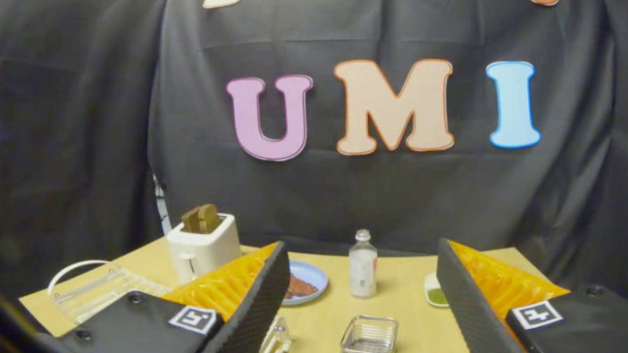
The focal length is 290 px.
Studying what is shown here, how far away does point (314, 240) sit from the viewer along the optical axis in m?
0.96

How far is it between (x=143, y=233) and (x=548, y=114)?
1559 mm

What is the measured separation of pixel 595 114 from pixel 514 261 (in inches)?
25.97

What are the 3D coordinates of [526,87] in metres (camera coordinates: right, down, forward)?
(0.666, -0.305, 0.703)

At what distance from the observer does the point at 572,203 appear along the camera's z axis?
707mm

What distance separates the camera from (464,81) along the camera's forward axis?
2.481 feet

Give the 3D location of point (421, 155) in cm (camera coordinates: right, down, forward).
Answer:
(31.5, -6.5, 82.1)

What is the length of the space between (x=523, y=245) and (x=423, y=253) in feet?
1.17

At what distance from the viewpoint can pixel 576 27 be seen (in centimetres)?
59.4

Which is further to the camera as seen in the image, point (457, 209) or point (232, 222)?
point (457, 209)

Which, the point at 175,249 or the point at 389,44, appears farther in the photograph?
the point at 389,44

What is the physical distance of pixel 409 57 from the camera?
0.79 metres

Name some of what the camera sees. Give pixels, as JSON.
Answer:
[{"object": "small wire basket", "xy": [369, 344]}]

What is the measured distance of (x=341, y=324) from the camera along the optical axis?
0.53 metres

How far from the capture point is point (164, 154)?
3.384 feet

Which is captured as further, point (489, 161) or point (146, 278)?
point (489, 161)

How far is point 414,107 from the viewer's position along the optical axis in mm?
801

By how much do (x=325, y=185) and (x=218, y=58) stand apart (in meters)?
0.62
